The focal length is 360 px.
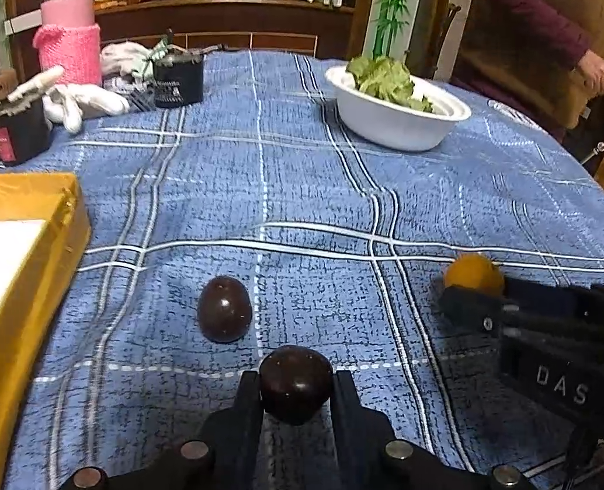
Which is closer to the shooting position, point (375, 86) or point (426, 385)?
point (426, 385)

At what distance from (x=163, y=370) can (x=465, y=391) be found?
13.7 centimetres

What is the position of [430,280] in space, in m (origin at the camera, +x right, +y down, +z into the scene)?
(0.076, 0.020, 0.203)

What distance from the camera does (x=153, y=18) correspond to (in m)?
0.876

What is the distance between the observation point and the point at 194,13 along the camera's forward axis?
2.923 feet

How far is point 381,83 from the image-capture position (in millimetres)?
309

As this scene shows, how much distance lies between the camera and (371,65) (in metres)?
0.331

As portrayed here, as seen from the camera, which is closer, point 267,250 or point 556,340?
point 556,340

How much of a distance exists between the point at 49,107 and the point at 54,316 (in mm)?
250

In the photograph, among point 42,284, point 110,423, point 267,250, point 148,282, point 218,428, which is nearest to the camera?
point 218,428

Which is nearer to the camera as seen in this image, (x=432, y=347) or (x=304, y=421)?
(x=304, y=421)

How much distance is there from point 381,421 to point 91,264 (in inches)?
6.71

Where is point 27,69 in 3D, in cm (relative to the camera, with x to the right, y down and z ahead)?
(-99.7, -69.3, 92.4)

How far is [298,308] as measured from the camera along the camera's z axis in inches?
6.85

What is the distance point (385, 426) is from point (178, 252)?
0.142 meters

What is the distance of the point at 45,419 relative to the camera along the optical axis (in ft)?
0.346

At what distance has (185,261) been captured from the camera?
17.7 cm

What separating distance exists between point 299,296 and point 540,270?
0.618ft

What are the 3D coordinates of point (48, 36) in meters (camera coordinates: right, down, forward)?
(-0.283, -0.252, 0.283)

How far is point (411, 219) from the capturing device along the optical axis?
0.240 m

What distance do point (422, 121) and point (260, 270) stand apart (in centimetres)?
20.6

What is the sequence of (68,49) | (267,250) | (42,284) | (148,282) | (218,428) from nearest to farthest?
(218,428), (42,284), (148,282), (267,250), (68,49)

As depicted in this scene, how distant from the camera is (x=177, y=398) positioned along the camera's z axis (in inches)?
5.04
